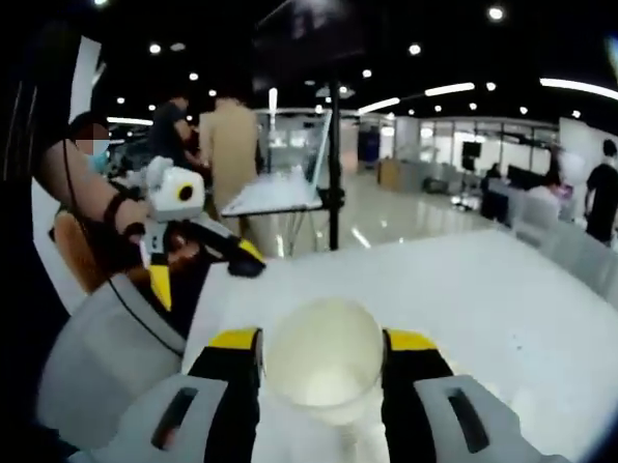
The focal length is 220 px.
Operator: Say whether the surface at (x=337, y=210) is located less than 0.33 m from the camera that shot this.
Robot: no
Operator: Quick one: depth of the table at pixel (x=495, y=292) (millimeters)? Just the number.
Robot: 401
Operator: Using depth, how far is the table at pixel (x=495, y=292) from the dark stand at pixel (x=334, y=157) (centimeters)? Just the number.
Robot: 63.0
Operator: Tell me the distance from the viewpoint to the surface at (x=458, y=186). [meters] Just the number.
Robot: 3.995
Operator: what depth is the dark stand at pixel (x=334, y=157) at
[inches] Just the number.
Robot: 26.8
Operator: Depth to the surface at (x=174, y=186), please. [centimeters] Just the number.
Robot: 23.8
